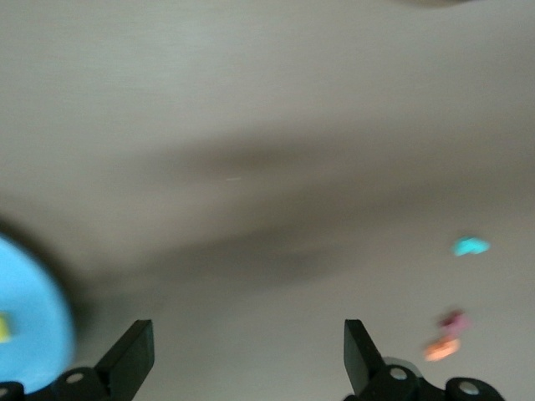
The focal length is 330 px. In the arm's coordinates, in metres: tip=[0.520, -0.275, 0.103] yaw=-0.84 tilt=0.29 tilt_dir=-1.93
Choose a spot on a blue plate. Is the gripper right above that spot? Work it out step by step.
Blue plate: at (36, 319)
Going straight down, the gripper lands at: (238, 234)
Error right in the image ≈ -0.163 m
Error up in the image ≈ -0.054 m
Image right, in the arm's axes = (cos(yaw), sin(yaw)) = (cos(-0.84), sin(-0.84)) = (0.667, -0.745)
Image up, in the arm's axes = (-sin(yaw), cos(yaw)) = (0.745, 0.667)
Move = error right × image right + error up × image up = -0.163 × (0.667, -0.745) + (-0.054) × (0.745, 0.667) = (-0.149, 0.085) m
Goal = tip + move = (0.520, -0.275) + (-0.149, 0.085) = (0.371, -0.190) m
Distance to move = √((-0.149)² + 0.085²) = 0.172 m
Lined up (within 0.02 m)? 0.172 ≥ 0.02, so no
